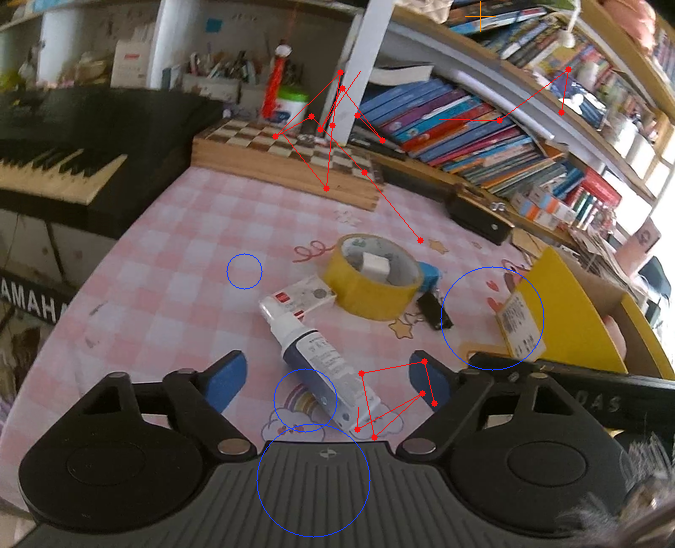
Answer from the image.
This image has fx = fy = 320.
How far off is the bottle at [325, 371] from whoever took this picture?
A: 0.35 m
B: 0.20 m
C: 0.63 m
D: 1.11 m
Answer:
B
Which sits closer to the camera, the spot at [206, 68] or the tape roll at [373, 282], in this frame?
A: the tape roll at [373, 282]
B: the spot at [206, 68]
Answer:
A
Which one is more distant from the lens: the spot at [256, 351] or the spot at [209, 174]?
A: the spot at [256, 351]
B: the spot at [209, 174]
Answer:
B
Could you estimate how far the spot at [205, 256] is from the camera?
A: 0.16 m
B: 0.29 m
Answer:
B
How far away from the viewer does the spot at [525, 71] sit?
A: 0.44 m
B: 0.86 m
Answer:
A
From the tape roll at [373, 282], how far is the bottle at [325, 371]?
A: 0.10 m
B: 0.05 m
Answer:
A
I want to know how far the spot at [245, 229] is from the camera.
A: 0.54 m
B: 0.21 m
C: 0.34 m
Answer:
C
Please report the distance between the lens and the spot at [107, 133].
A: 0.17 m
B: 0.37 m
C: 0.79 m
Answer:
B
